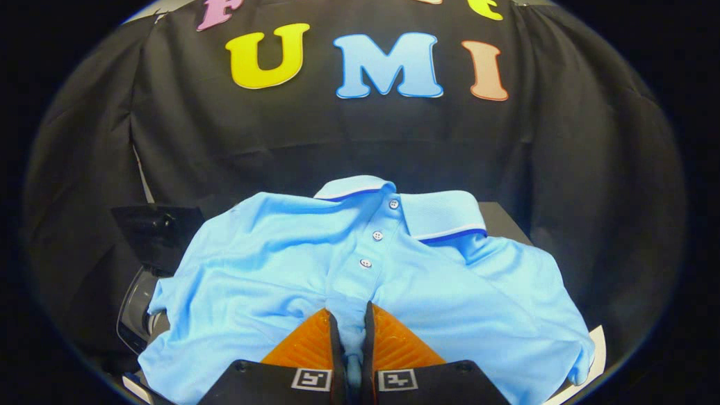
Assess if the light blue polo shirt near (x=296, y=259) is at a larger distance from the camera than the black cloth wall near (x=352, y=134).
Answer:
no
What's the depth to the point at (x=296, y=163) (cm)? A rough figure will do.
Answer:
The point at (x=296, y=163) is at a depth of 83 cm.
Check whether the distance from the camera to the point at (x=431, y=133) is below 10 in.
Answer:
no
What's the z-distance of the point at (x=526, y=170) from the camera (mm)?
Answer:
The point at (x=526, y=170) lies at roughly 742 mm from the camera.
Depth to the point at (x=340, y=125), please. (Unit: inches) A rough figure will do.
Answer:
Measured from the camera, the point at (x=340, y=125) is 30 in away.
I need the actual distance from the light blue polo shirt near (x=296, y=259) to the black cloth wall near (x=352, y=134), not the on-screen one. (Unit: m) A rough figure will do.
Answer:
Straight-line distance, the light blue polo shirt near (x=296, y=259) to the black cloth wall near (x=352, y=134): 0.68 m.
